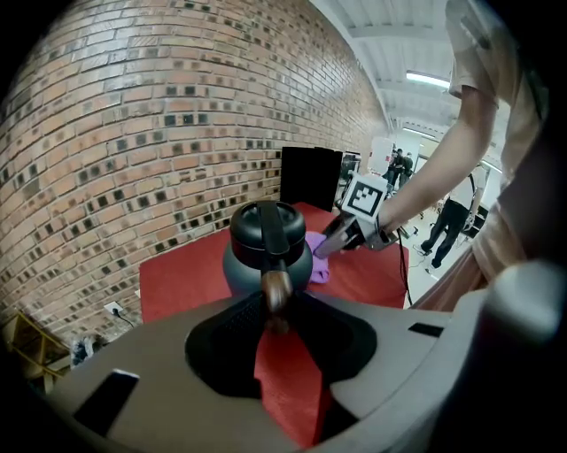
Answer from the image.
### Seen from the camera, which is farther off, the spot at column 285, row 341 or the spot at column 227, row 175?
spot at column 227, row 175

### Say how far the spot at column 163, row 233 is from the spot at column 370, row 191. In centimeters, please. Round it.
78

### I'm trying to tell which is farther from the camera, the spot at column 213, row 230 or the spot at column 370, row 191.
spot at column 213, row 230

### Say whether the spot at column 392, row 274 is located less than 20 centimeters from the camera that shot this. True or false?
false

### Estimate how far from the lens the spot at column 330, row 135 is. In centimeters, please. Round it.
118

